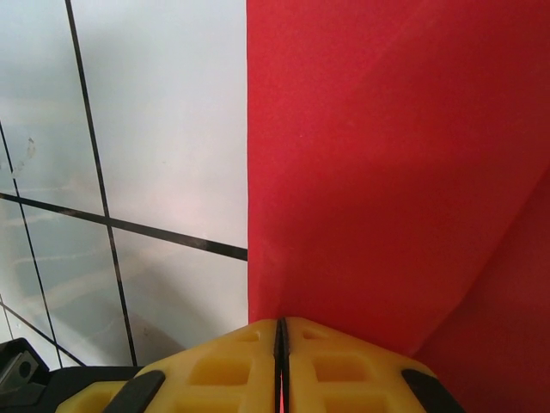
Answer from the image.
### Is the point at (322, 160) nearer than 7 inches to the camera or not? Yes or no?
yes

### From the camera, how far is the point at (137, 153)? Report lengths in inches. Reply in plain English.
4.7 inches, roughly.

### How far back from the lens is the point at (392, 152)? Report lengths in inches. Reply in plain English.
Roughly 2.6 inches from the viewpoint.

### camera distance: the point at (196, 135) less than the point at (75, 292)? Yes or no?
yes

### Give the depth of the point at (139, 142) relative to the camera. Report lengths in inches. Reply in plain English.
Estimated at 4.6 inches.

### Checking: how far is the point at (39, 173) from my camera right now? Report lengths in inches. Reply in plain English.
It's about 6.8 inches away.

### Now find how far the point at (75, 292) is from the point at (39, 173). Report lengths in inches. Reply in plain English.
That's roughly 2.6 inches.

